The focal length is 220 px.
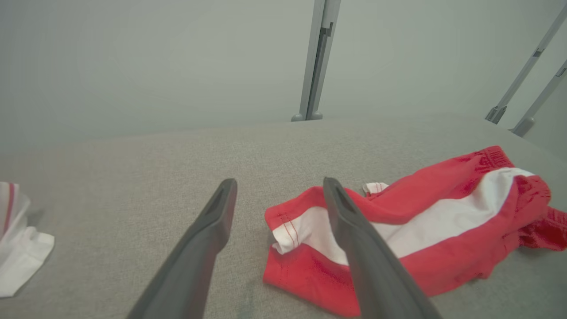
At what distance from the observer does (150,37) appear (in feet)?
1.564

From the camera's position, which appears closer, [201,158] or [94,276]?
[94,276]

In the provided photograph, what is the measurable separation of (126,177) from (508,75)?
1.421m

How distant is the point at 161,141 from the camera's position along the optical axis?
340 mm

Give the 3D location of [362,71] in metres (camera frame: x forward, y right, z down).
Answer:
(0.705, 0.255, -0.321)

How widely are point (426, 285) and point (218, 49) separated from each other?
60.5 centimetres

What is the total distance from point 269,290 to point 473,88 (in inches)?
46.42

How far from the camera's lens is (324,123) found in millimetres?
425

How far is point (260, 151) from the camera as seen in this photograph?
1.069 feet

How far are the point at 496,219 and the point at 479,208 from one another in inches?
0.67

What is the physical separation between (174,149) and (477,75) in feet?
3.780

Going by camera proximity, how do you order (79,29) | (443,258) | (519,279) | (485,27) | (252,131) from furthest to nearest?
(485,27)
(79,29)
(252,131)
(519,279)
(443,258)

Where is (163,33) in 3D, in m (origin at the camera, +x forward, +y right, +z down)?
(0.481, -0.273, -0.307)

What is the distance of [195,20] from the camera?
0.485 m

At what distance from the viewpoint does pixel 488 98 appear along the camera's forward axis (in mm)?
969

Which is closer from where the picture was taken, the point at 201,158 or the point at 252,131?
the point at 201,158

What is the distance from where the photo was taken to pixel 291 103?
27.54 inches

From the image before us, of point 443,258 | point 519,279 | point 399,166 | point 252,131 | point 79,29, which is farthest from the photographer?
point 79,29

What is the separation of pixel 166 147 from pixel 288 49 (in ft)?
1.443

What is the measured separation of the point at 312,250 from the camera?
0.609ft

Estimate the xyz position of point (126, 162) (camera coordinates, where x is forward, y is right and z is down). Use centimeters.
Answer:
(29.0, -21.4, -0.8)

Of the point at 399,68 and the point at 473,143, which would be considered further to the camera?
the point at 399,68

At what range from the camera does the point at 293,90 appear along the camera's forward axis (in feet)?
2.211
